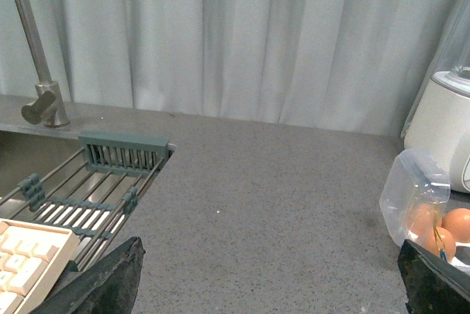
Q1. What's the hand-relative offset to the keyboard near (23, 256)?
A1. 0.232 m to the left, 0.148 m down, 0.161 m forward

